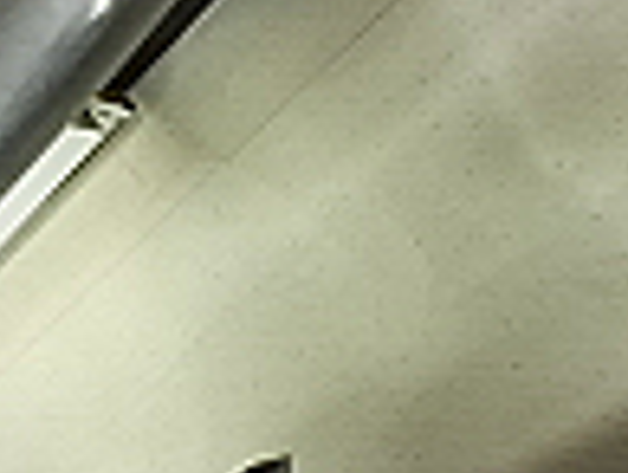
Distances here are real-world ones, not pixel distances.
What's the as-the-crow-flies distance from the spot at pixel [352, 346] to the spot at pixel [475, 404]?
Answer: About 168 mm apart.
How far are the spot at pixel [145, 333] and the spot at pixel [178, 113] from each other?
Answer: Looks like 325 mm.
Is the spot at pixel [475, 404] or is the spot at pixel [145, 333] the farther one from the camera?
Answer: That would be the spot at pixel [145, 333].
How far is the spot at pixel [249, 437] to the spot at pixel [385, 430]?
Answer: About 200 mm.
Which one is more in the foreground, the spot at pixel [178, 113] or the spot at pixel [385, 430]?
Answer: The spot at pixel [385, 430], I think.
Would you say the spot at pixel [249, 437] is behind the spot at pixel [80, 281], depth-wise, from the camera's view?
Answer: no
